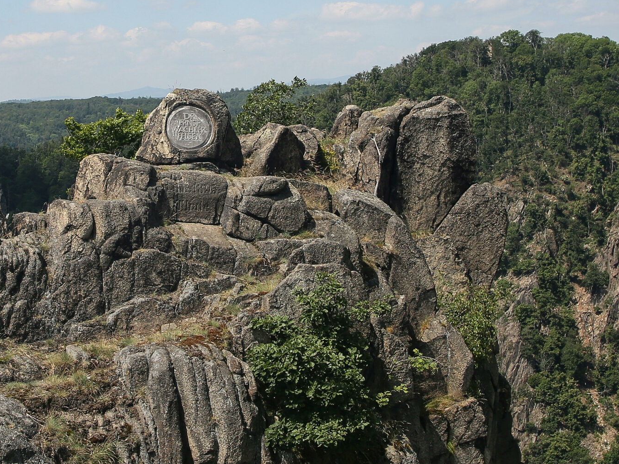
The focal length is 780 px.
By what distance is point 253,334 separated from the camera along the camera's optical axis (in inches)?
739

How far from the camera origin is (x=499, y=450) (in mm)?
29192

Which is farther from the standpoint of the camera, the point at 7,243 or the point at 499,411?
the point at 499,411

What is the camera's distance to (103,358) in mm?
17682

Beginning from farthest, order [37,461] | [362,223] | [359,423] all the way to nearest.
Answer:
[362,223] > [359,423] > [37,461]

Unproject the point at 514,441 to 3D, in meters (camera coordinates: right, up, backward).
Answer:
(8.22, -8.51, -32.29)

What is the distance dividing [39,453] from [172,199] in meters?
10.6

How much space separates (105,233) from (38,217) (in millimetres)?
3554

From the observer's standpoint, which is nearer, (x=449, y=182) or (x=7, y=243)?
(x=7, y=243)

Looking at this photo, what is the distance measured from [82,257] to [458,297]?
12289 millimetres

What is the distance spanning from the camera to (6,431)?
14.2 meters

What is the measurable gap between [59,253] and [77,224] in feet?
3.72

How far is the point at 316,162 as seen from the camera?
29.3 m

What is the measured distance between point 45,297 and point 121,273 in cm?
214

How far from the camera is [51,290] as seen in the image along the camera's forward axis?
1942cm

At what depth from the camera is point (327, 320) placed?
1860 centimetres

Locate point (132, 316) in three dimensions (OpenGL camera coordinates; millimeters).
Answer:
(-4634, -2211, -19906)

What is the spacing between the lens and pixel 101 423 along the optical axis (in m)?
16.1

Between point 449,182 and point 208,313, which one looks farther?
point 449,182

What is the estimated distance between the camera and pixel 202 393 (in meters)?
17.0

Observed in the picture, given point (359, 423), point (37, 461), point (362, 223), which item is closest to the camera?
point (37, 461)

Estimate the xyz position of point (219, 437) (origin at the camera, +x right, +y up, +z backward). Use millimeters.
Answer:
(-1949, -4491, -16609)

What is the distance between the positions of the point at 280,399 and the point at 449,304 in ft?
30.6
